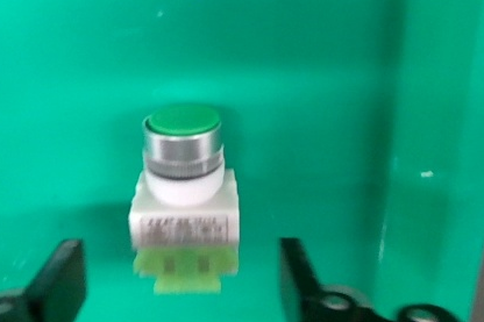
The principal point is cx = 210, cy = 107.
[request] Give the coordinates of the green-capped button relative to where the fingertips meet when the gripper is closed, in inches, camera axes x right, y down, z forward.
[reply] (0.0, -2.3, -0.4)
